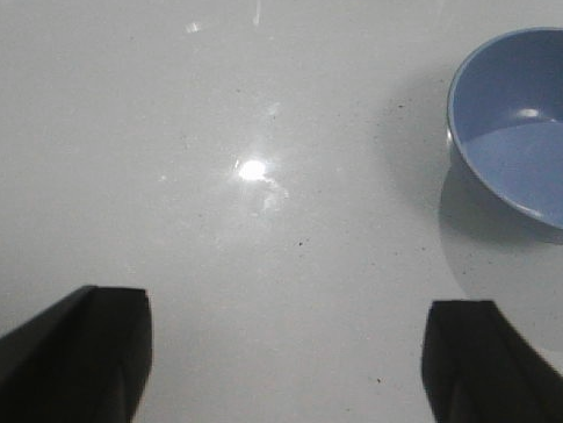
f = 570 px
Measured from the camera, the spot at (193,407) is 0.291 m away.
The Euclidean distance from the spot at (363,329) to the spot at (408,55) measures 0.199 m.
Looking through the camera, the spot at (55,41) is about 0.399 m away.
Between the spot at (6,42) and the spot at (363,329), the one lying at greater depth is the spot at (6,42).
